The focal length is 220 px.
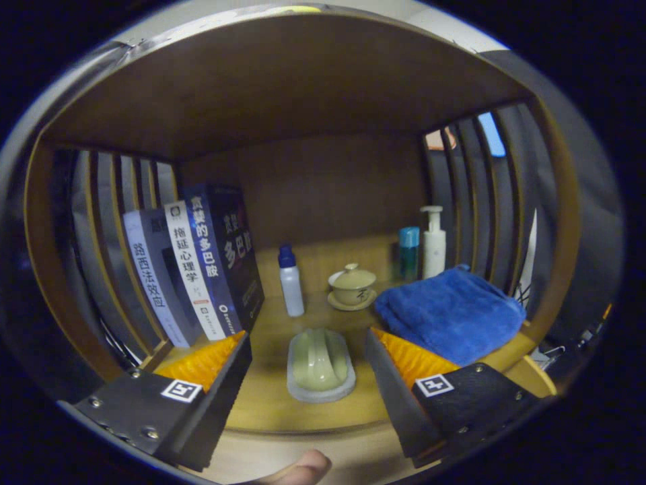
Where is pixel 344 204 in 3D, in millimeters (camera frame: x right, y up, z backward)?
(49, 97, -483)

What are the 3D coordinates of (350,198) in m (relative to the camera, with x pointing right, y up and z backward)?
(0.061, 0.113, -0.482)

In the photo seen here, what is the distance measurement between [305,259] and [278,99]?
37.6cm

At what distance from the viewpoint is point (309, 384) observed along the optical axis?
0.633ft

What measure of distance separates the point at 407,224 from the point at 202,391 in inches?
20.51

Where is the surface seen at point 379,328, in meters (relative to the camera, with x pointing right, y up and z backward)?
(0.094, -0.157, -0.323)

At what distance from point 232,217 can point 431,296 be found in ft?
1.235

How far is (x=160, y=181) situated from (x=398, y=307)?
514 mm

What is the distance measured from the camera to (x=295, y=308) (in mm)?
394

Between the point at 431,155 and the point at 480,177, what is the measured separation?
158 millimetres

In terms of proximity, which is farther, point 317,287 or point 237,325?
point 317,287

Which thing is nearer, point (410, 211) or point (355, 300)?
point (355, 300)

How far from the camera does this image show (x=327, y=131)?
0.386 metres

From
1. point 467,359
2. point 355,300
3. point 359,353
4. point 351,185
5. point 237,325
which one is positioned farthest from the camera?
point 351,185

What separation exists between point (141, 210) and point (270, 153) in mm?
302

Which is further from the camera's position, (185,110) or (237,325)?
(237,325)

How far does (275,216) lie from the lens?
0.474 metres

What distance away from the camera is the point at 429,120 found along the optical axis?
32.0cm

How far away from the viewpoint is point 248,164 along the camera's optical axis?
0.443 meters

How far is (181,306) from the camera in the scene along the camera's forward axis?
0.307 m

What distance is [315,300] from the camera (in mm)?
449

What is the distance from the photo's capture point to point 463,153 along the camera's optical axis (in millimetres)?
283

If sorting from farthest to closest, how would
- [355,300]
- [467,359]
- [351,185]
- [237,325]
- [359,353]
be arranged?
1. [351,185]
2. [355,300]
3. [237,325]
4. [359,353]
5. [467,359]
